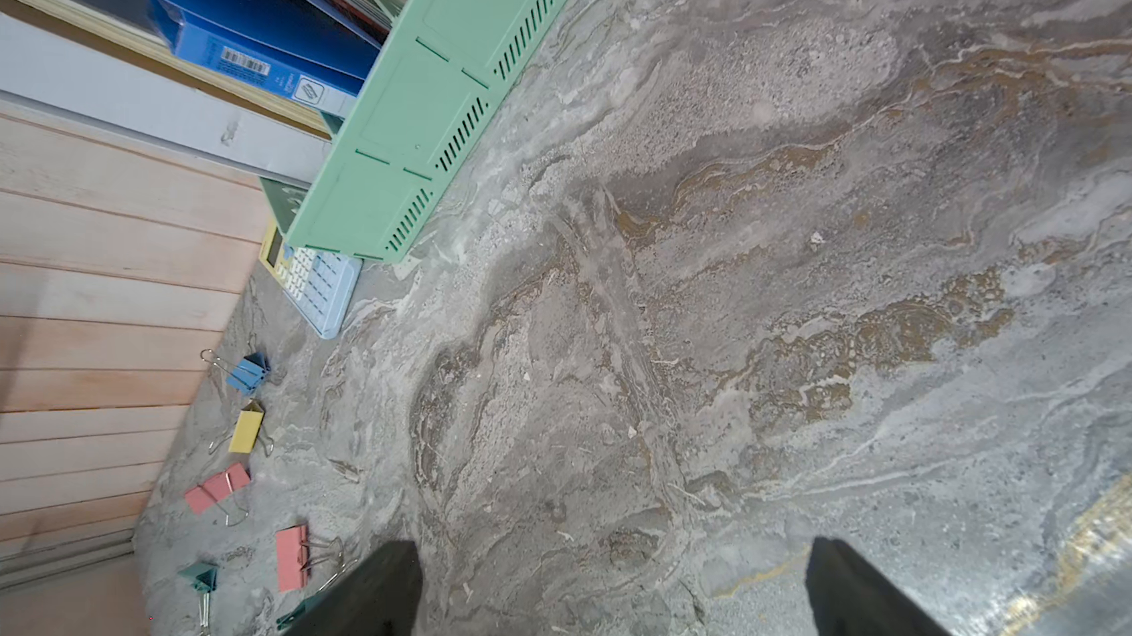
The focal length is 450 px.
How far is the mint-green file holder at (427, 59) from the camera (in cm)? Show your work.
Real span ~ 8.5 cm
Opposite edges: (389, 35), (499, 105)
Apparent span = sqrt((499 - 389)**2 + (105 - 35)**2) = 130 px
Distance from the camera = focal length * real span / apparent span = 450 * 8.5 / 130 = 29.4 cm
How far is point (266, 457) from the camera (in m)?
0.497
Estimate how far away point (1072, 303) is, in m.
0.178
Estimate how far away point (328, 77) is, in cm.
27.9
